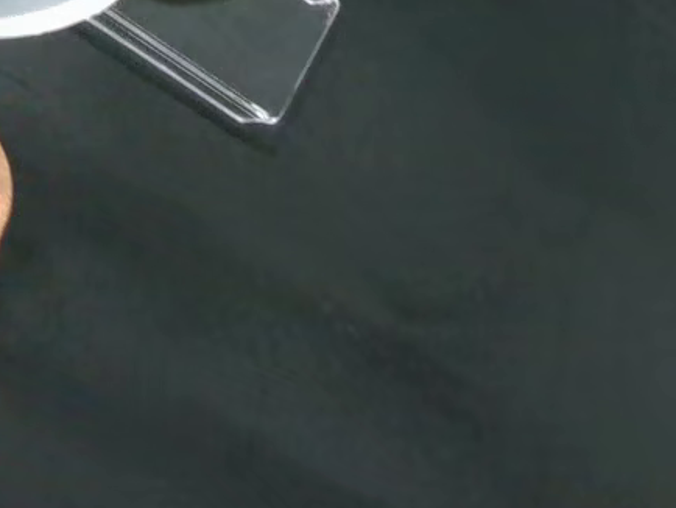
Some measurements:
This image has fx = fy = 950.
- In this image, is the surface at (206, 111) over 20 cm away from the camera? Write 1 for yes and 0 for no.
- 1
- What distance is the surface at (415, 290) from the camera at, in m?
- 0.403 m
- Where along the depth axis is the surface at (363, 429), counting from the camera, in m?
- 0.356 m
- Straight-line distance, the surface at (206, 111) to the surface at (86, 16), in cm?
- 20.8 cm
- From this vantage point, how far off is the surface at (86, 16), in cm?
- 18.6 cm
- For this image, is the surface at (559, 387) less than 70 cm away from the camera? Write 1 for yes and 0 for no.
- 1
